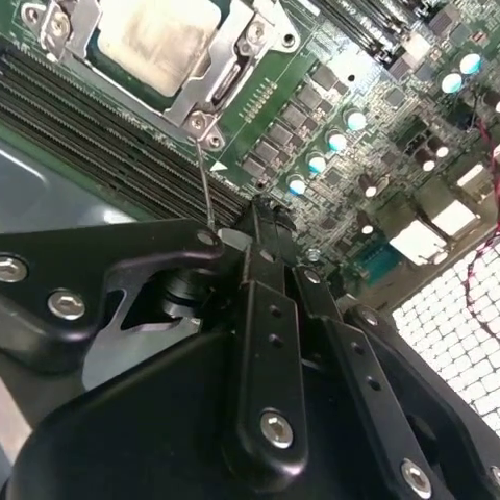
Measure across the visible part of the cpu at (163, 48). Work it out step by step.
Actual size ~ 4.5 cm
Edge pixels: (98, 48), (205, 48)
Size in pixels = 205 - 98 = 107 px
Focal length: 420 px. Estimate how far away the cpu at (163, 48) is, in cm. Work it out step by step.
Distance from the camera = focal length * actual size / size in pixels = 420 * 4.5 / 107 = 17.7 cm
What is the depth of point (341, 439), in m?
0.074
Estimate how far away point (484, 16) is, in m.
0.164
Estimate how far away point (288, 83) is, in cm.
18.3
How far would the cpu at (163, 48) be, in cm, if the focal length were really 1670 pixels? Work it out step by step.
Distance from the camera = focal length * actual size / size in pixels = 1670 * 4.5 / 107 = 70.2 cm
